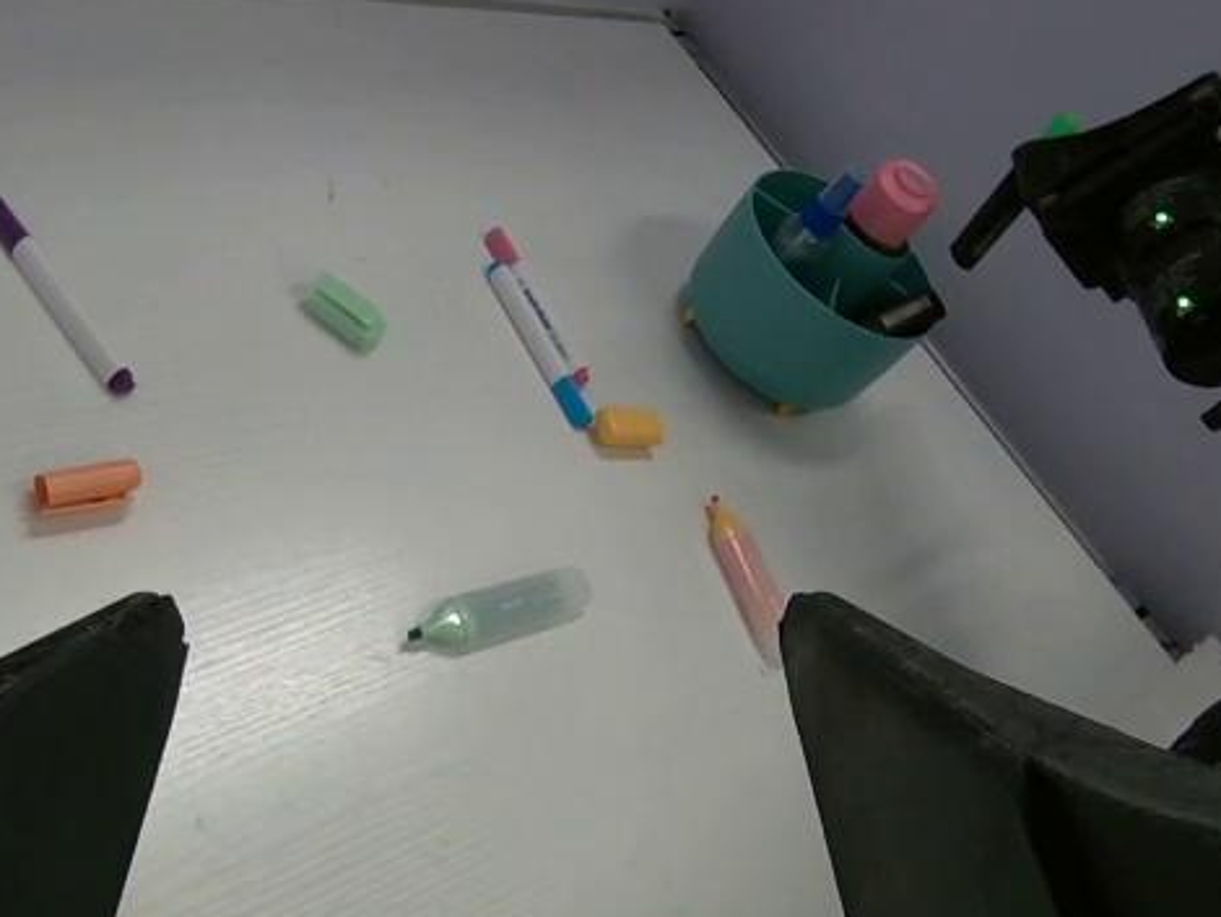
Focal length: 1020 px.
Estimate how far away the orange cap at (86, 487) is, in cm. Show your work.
True size: about 4.2 cm
Opposite edges: (34, 495), (142, 479)
Size in the image = sqrt((142 - 34)^2 + (495 - 479)^2) = 109 px
Depth = focal length * true size / size in the image = 1020 * 4.2 / 109 = 39.3 cm
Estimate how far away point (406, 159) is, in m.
0.652
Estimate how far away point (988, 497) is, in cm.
73.5
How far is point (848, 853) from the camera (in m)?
0.124
